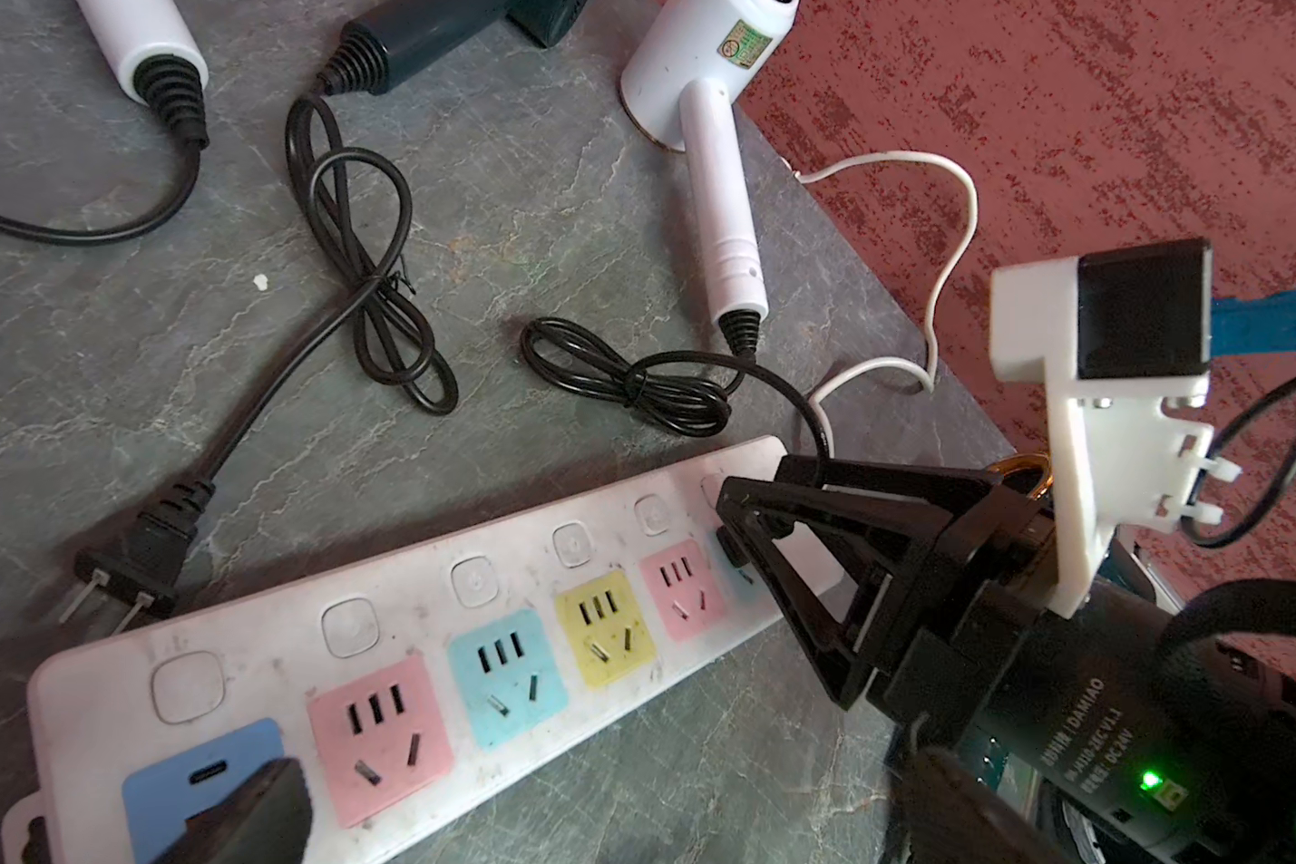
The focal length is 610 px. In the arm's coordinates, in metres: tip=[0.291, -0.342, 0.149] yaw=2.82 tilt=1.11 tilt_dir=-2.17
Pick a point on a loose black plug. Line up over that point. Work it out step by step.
Loose black plug: at (139, 558)
Spot straight below the gripper: (424, 814)
Gap right in the picture ≈ -0.091 m
Gap up in the picture ≈ 0.060 m
Picture right, in the arm's axes = (cos(yaw), sin(yaw)) = (cos(2.82), sin(2.82)) = (-0.949, 0.316)
Picture up, in the arm's axes = (-sin(yaw), cos(yaw)) = (-0.316, -0.949)
Move = gap right × picture right + gap up × picture up = -0.091 × (-0.949, 0.316) + 0.060 × (-0.316, -0.949) = (0.067, -0.086) m
Goal = tip + move = (0.291, -0.342) + (0.067, -0.086) = (0.358, -0.428) m
Length of the move = √(0.067² + (-0.086)²) = 0.109 m
Lined up to begin with (within 0.02 m)? 0.109 ≥ 0.02, so no
